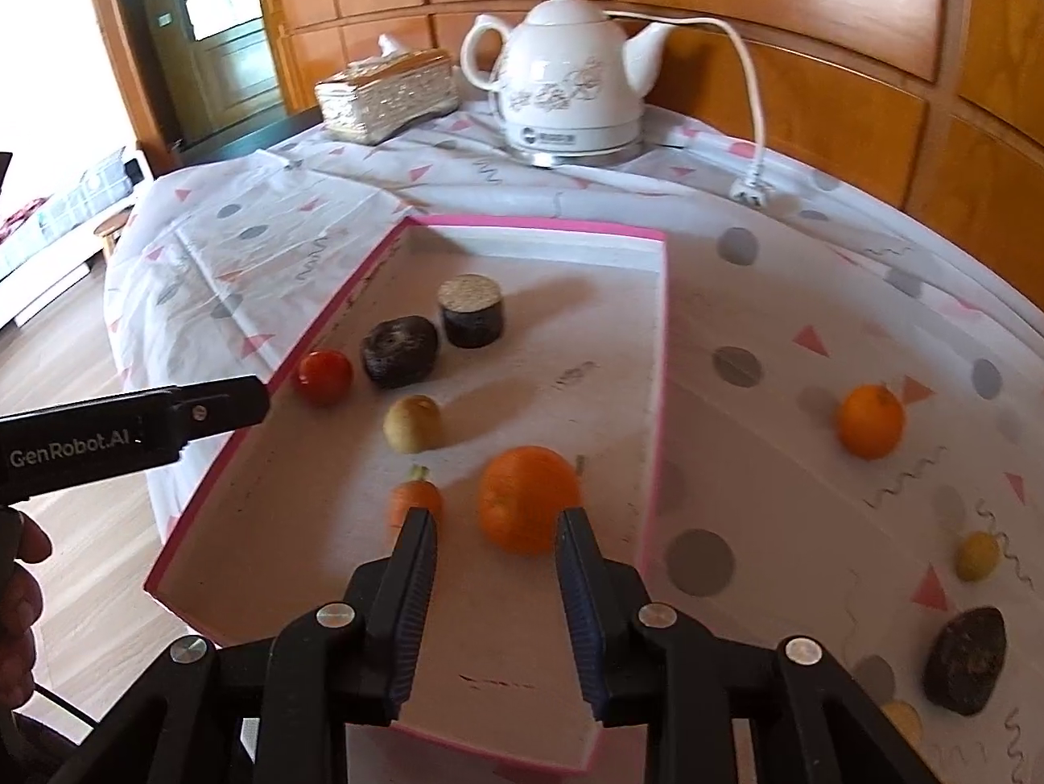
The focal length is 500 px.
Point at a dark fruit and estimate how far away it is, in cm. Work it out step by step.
Pixel: (400, 352)
Opposite edges: (362, 361), (438, 342)
Size in the image = sqrt((438 - 362)^2 + (361 - 342)^2) = 78 px
Real size: about 4.0 cm
Distance = focal length * real size / size in the image = 500 * 4.0 / 78 = 25.6 cm
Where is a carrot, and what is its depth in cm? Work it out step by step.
Pixel: (418, 490)
Opposite edges: (390, 500), (440, 492)
Size in the image = sqrt((440 - 390)^2 + (500 - 492)^2) = 51 px
Real size: about 2.1 cm
Distance = focal length * real size / size in the image = 500 * 2.1 / 51 = 20.6 cm
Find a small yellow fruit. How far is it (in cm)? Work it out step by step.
Pixel: (414, 421)
Opposite edges: (383, 431), (441, 417)
Size in the image = sqrt((441 - 383)^2 + (431 - 417)^2) = 60 px
Real size: about 2.7 cm
Distance = focal length * real size / size in the image = 500 * 2.7 / 60 = 22.5 cm
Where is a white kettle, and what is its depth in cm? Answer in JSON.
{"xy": [570, 83], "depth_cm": 38.7}
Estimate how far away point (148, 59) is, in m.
2.41
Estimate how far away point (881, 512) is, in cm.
18.4
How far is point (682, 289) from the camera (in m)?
0.30
